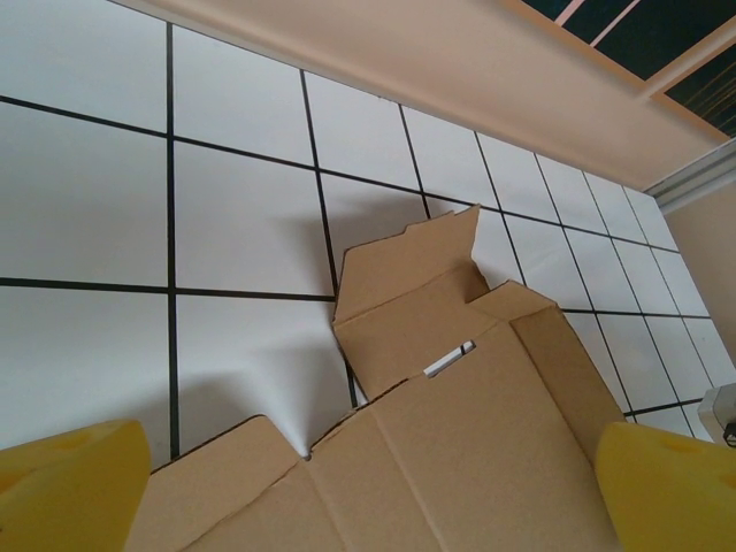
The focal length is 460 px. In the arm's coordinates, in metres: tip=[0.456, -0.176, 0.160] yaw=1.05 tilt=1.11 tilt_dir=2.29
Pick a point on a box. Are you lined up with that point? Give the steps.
Box: at (460, 437)
Spot straight below the gripper: (189, 500)
Error right in the image ≈ 0.162 m
Error up in the image ≈ 0.046 m
Image right, in the arm's axes = (cos(yaw), sin(yaw)) = (cos(1.05), sin(1.05)) = (0.498, 0.867)
Image up, in the arm's axes = (-sin(yaw), cos(yaw)) = (-0.867, 0.498)
Move = error right × image right + error up × image up = 0.162 × (0.498, 0.867) + 0.046 × (-0.867, 0.498) = (0.041, 0.163) m
Target = tip + move = (0.456, -0.176) + (0.041, 0.163) = (0.497, -0.013) m
Length of the move = √(0.041² + 0.163²) = 0.168 m
Lined up (within 0.02 m)? 0.168 ≥ 0.02, so no
